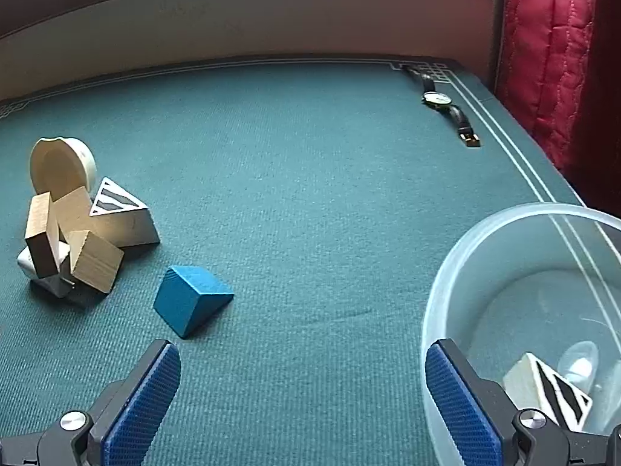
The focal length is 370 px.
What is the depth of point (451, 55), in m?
0.48
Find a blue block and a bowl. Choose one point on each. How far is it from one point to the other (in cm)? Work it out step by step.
Blue block: at (190, 296), depth ~ 18.1 cm
Bowl: at (546, 279), depth ~ 20.1 cm
Gap across the image ~ 21.1 cm
Depth gap = 20.1 - 18.1 = 2.0 cm
Total distance = sqrt(gap across the image**2 + depth gap**2) = sqrt(21.1**2 + 2.0**2) = 21.2 cm
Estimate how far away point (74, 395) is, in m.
0.15
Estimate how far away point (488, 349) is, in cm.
17.3
